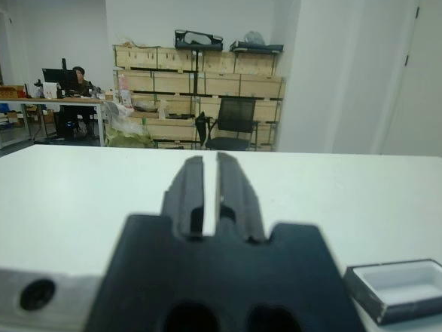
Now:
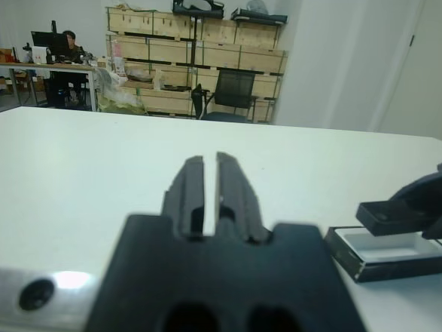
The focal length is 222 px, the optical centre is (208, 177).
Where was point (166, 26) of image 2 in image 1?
[169, 60]
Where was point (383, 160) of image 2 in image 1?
[392, 185]
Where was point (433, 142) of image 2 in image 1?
[439, 162]
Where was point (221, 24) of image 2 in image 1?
[221, 56]
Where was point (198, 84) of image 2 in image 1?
[201, 112]
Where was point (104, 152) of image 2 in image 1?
[116, 189]
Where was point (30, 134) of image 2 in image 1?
[45, 173]
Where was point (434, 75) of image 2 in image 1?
[433, 92]
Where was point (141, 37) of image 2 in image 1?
[146, 71]
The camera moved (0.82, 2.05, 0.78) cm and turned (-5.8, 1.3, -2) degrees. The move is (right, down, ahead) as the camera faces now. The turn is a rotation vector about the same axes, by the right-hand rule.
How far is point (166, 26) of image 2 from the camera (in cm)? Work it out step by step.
In image 1: (169, 60)
Lens distortion: small
With the camera's turn undone = (169, 60) rotated by (5.8, -1.3, 2) degrees = (166, 27)
Parallax in y = 27 - 26 = 1 px, too small to triangulate
Estimated depth ≈ 279.0 cm
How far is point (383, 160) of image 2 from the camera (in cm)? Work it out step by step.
In image 1: (392, 185)
Lens distortion: small
With the camera's turn undone = (392, 185) rotated by (5.8, -1.3, 2) degrees = (384, 169)
Parallax in y = 169 - 160 = 9 px, too small to triangulate
Estimated depth ≈ 50.6 cm
